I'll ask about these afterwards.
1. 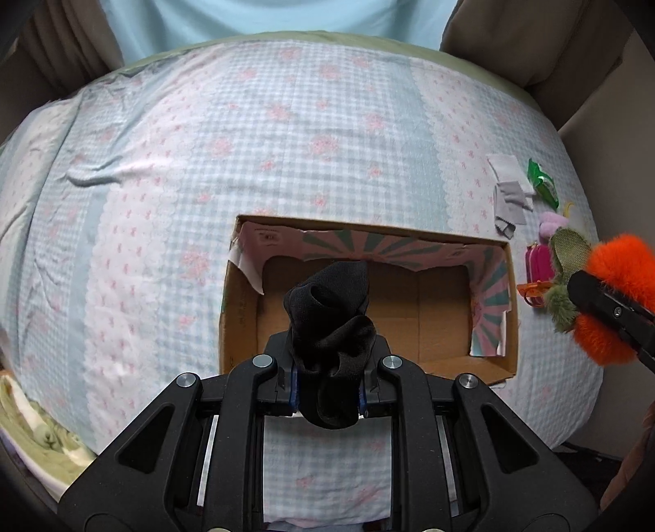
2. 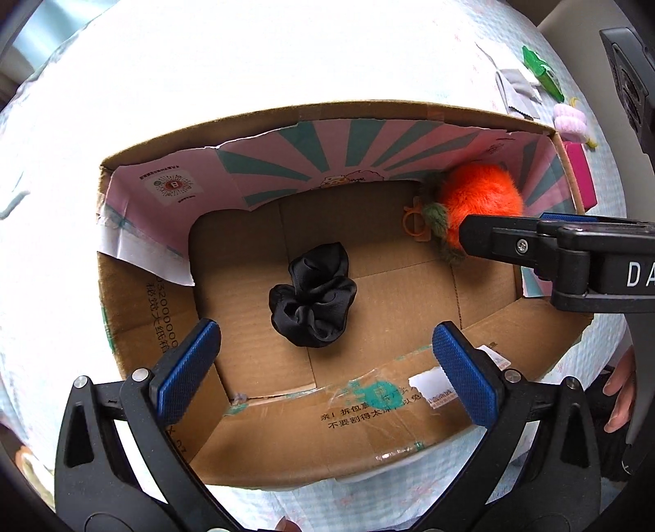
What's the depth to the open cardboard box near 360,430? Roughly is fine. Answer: It's about 0.11 m away.
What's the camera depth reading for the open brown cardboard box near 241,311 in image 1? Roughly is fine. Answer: The depth is 0.25 m.
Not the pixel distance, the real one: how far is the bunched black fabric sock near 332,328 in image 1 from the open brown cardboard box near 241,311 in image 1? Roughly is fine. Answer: ~0.19 m
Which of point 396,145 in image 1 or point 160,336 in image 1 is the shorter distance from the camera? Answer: Point 160,336 in image 1 is closer to the camera.
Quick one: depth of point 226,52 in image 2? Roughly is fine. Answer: 0.19 m or so.
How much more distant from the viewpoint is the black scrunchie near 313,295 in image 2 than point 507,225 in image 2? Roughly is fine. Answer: Close to 0.06 m.
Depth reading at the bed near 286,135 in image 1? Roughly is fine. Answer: It's 0.38 m away.
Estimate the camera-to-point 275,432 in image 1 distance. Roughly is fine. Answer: That's 0.26 m.
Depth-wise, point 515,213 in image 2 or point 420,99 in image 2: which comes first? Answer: Point 515,213 in image 2 is nearer the lens.
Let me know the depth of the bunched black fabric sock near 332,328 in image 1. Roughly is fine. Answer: Estimated at 0.09 m.
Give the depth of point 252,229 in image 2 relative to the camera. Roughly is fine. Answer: That's 0.18 m.
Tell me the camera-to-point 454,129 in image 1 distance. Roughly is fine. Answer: Its depth is about 0.41 m.
